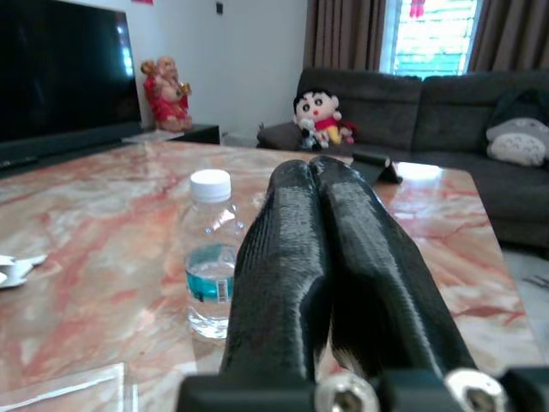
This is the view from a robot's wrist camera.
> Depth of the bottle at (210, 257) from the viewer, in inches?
approx. 10.1 in
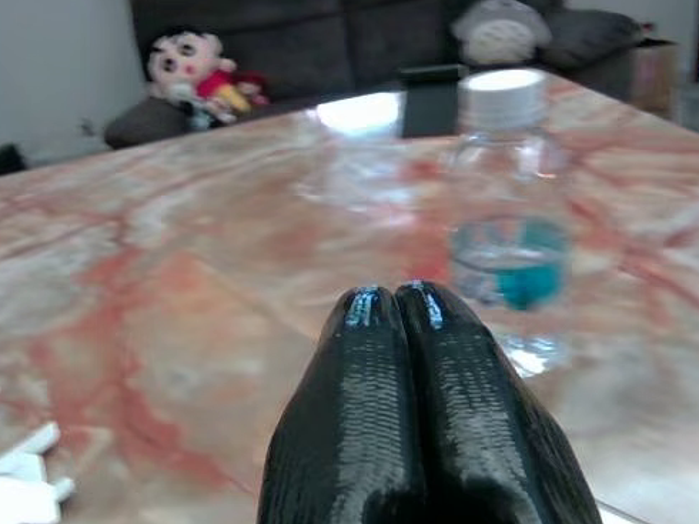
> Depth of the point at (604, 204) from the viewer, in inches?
approx. 16.0 in
